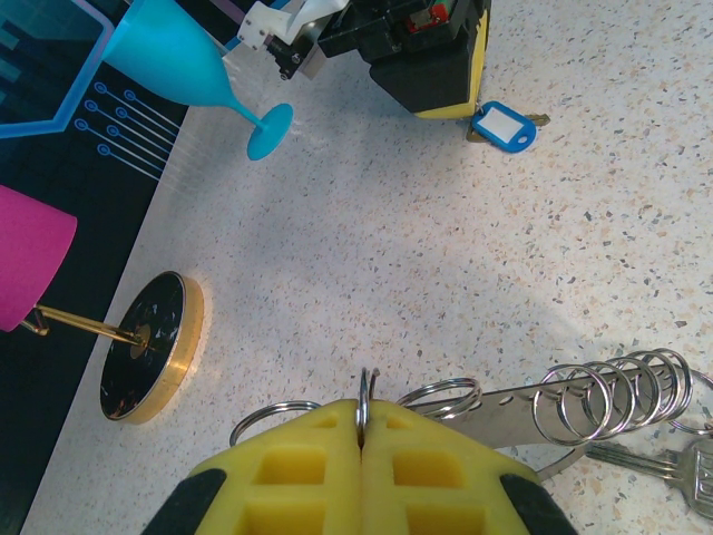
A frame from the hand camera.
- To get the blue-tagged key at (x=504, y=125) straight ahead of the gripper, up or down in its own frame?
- Up.
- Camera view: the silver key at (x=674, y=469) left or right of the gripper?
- Right.
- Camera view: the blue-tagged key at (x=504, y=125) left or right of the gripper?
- Right.
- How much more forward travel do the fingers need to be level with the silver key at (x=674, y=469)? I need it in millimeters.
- 36 mm.
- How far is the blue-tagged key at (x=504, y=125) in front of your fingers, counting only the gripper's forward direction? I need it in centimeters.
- 20.6 cm.
